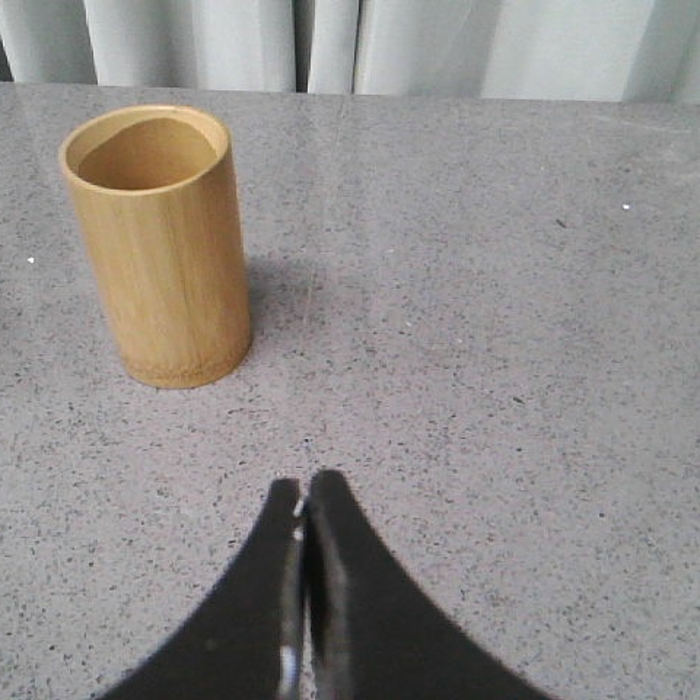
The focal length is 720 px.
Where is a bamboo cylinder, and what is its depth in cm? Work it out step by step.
Pixel: (148, 168)
Edges: (139, 107), (173, 386)
Apparent span = sqrt((173 - 139)^2 + (386 - 107)^2) = 281 px
Actual span: about 14.4 cm
Depth = focal length * actual span / apparent span = 720 * 14.4 / 281 = 36.9 cm
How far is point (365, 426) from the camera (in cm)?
37.3
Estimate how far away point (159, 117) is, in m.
0.36
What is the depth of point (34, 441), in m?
0.37
